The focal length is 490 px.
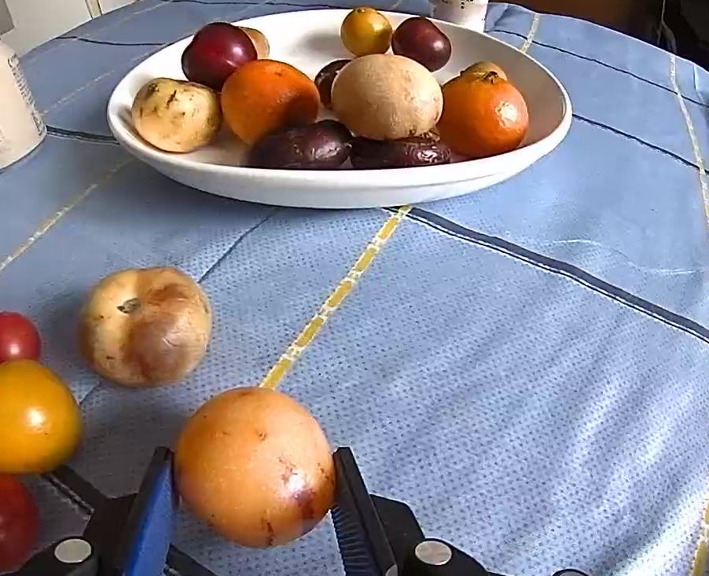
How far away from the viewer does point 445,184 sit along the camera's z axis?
174 mm

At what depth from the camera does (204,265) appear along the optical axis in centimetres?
18.8

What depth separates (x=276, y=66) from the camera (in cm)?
21.3

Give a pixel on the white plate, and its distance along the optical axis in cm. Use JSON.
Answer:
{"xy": [330, 188], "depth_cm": 16.9}

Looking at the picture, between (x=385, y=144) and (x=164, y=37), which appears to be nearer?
(x=385, y=144)

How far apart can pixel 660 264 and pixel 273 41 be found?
29.6 cm

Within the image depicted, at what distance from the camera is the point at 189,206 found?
0.216m

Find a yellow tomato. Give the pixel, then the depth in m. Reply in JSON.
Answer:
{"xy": [20, 416], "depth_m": 0.107}

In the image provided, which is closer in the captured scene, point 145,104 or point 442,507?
point 442,507

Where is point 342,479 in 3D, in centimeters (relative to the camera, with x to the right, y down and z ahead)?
(-0.2, 4.3, 10.2)

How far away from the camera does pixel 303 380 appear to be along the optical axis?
0.505 ft

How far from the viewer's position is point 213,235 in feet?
0.655

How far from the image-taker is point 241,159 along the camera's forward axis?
0.224 metres

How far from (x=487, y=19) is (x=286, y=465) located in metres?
0.492

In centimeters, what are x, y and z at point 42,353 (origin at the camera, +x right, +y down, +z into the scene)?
(-11.9, 2.3, 15.7)

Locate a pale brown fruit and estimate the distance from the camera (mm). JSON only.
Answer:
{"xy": [147, 324], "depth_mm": 133}

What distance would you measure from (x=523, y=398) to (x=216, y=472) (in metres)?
0.101

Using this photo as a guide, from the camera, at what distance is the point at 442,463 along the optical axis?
0.443ft

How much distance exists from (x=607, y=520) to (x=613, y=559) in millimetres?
13

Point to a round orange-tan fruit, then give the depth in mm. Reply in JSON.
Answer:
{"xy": [256, 467], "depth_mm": 99}
